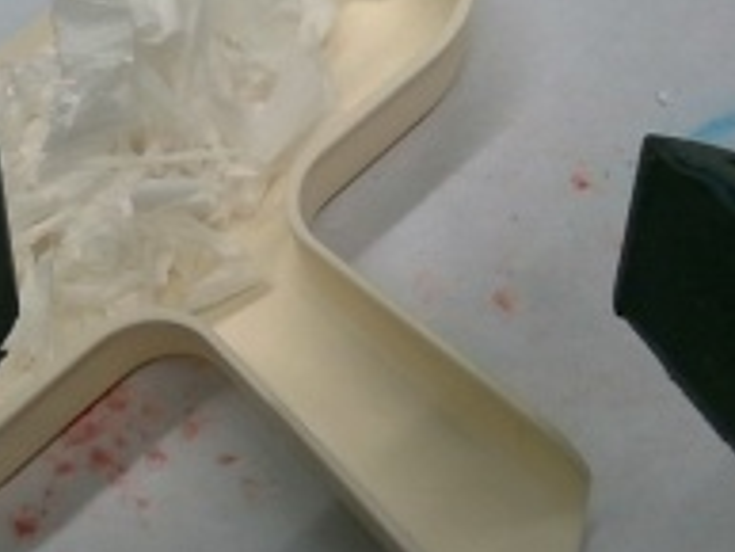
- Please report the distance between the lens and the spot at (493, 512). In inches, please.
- Around 5.3 inches
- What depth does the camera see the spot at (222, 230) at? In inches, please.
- Around 6.1 inches
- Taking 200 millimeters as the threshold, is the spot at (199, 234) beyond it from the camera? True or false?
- False
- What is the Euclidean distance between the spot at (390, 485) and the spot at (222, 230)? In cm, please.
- Around 5.5 centimeters
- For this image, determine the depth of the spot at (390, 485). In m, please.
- Around 0.137 meters
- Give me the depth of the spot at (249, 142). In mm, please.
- Around 156 millimeters
